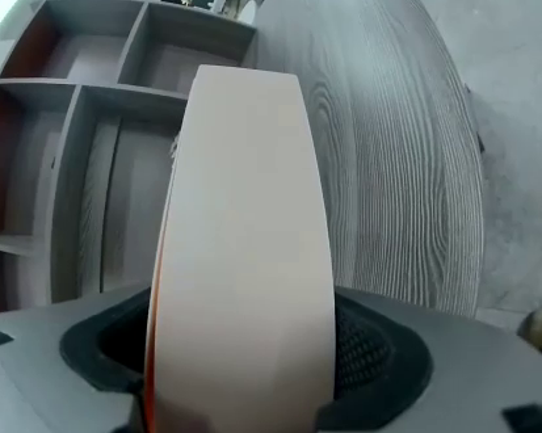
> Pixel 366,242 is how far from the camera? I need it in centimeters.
15.3 cm
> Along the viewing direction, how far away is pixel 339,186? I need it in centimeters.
17.9 cm
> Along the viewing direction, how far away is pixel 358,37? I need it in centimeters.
14.0 cm
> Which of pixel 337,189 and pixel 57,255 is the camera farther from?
pixel 57,255
